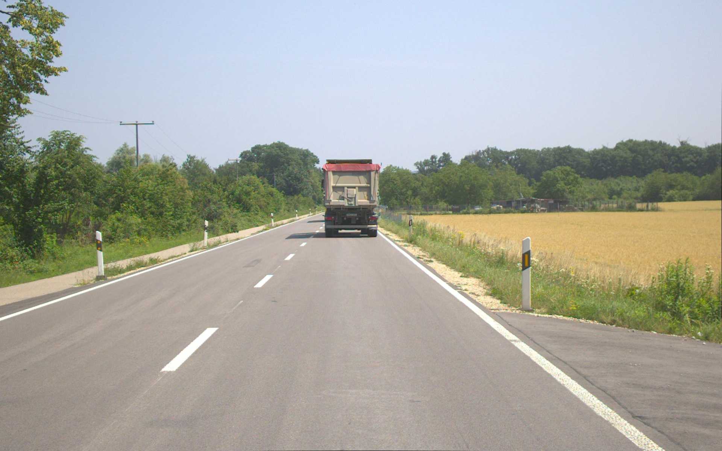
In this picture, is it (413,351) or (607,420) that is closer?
(607,420)

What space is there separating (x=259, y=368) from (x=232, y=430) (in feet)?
10.8

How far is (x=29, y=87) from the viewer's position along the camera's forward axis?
36976mm

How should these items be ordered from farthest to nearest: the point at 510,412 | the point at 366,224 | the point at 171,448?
the point at 366,224 > the point at 510,412 > the point at 171,448

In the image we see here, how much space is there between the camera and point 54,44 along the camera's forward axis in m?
36.6

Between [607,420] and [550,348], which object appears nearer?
[607,420]

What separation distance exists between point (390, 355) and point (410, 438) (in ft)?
15.0

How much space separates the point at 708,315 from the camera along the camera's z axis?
17089 mm

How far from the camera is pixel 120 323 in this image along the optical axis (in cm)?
1696

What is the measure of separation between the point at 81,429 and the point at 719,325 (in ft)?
33.7

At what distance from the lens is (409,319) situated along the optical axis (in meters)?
16.9

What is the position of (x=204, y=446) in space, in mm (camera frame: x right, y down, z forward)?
(-971, 1412, 8107)

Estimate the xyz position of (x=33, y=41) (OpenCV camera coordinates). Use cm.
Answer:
(-1004, -551, 3973)

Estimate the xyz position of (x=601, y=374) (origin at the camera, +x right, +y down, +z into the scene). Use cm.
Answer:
(217, 136, 1153)

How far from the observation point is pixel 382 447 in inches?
320

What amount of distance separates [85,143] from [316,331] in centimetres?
5311

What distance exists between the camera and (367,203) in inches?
2295

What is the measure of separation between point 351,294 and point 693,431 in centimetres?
1290

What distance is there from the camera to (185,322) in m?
16.8

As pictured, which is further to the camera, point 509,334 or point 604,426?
point 509,334

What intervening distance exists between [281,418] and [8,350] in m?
6.01

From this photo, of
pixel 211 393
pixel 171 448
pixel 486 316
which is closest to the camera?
pixel 171 448

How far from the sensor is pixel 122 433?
8.58 meters
